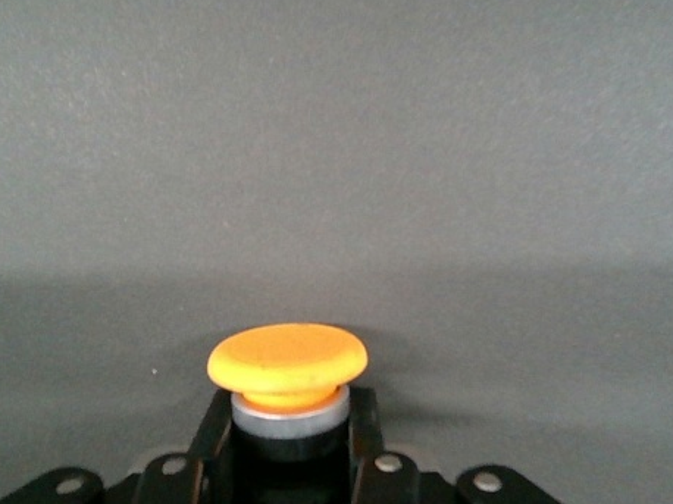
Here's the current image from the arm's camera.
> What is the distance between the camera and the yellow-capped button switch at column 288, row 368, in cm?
Looking through the camera, the yellow-capped button switch at column 288, row 368 is about 14 centimeters away.
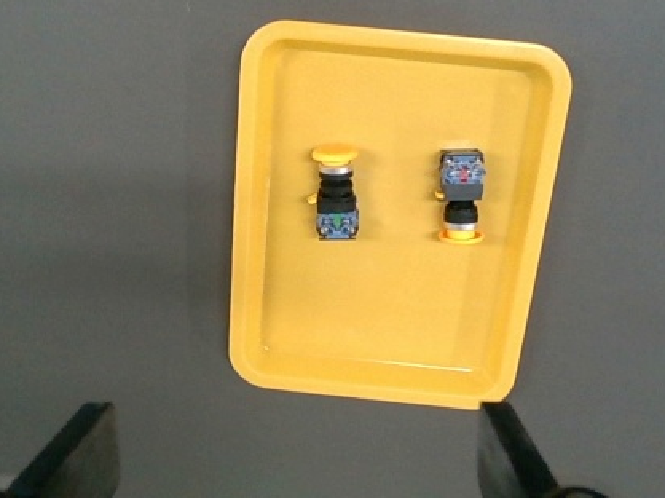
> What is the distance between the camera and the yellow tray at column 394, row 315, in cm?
Looking through the camera, the yellow tray at column 394, row 315 is about 59 centimeters away.
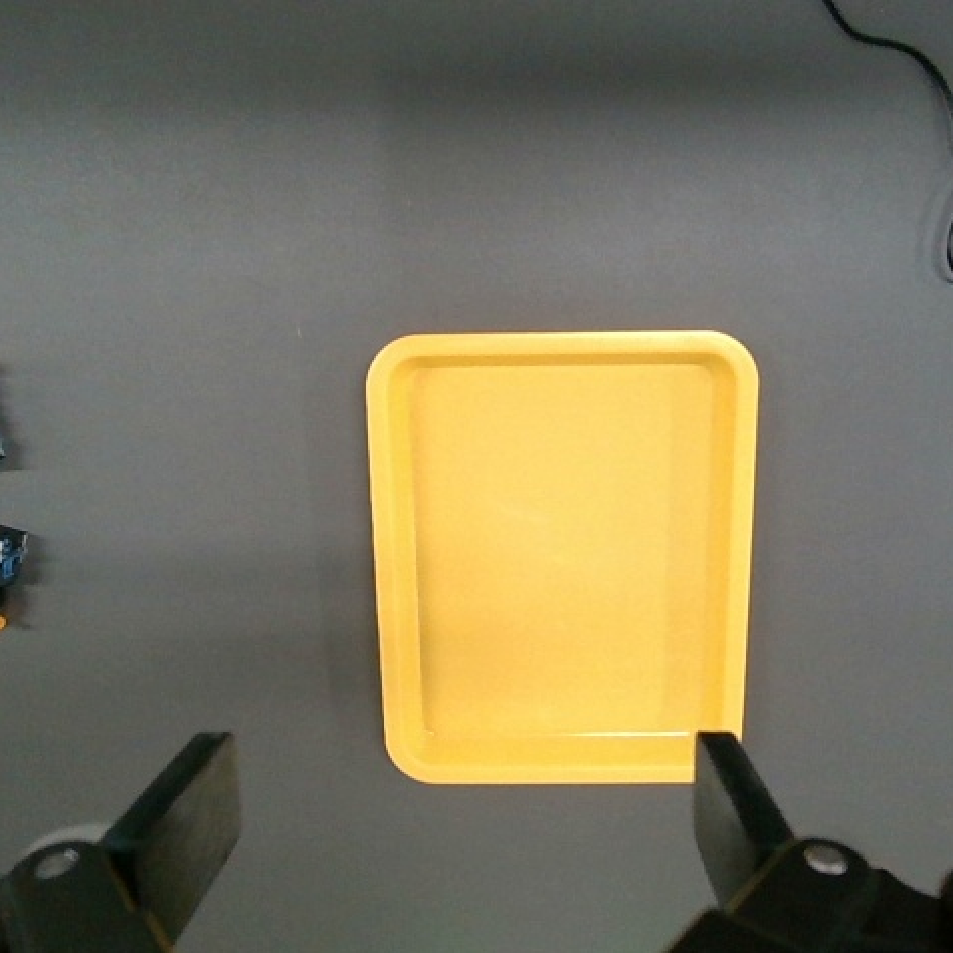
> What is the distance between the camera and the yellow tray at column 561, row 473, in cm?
Looking through the camera, the yellow tray at column 561, row 473 is about 57 centimeters away.
